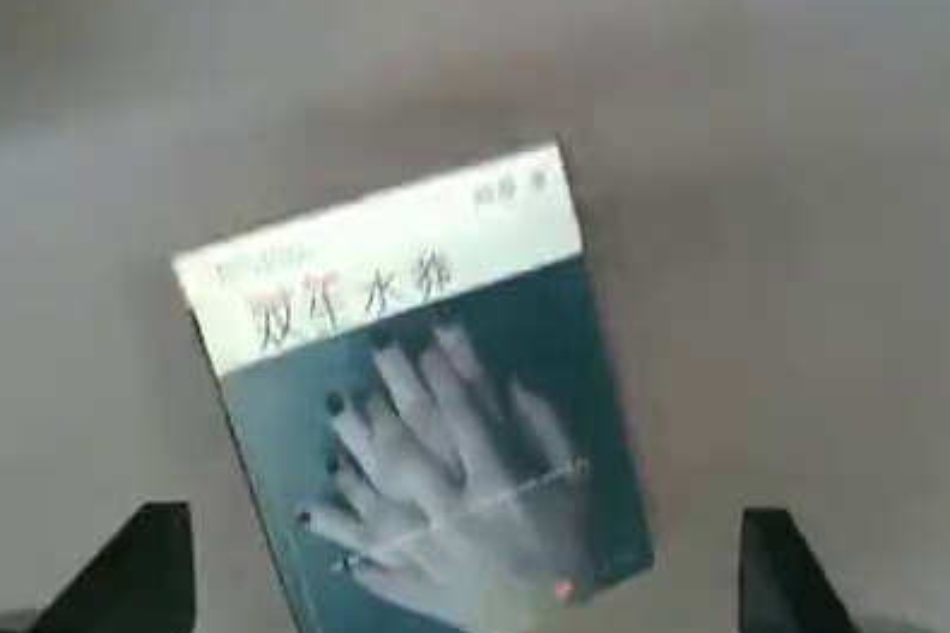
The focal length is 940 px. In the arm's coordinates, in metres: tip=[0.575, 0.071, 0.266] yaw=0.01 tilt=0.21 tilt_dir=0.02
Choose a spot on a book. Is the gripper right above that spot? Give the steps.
Book: pixel (402, 338)
Spot straight below the gripper: (393, 268)
Error right in the picture ~ 0.003 m
Error up in the picture ~ -0.030 m
Picture right, in the arm's axes = (cos(yaw), sin(yaw)) = (cos(0.01), sin(0.01)) = (1.000, 0.010)
Picture up, in the arm's axes = (-sin(yaw), cos(yaw)) = (-0.010, 1.000)
Move = error right * picture right + error up * picture up = 0.003 * (1.000, 0.010) + (-0.030) * (-0.010, 1.000) = (0.003, -0.030) m
Target = tip + move = (0.575, 0.071) + (0.003, -0.030) = (0.578, 0.041) m
Distance to move = sqrt(0.003**2 + (-0.030)**2) = 0.030 m
Lined up (within 0.02 m)? 0.030 >= 0.02, so no
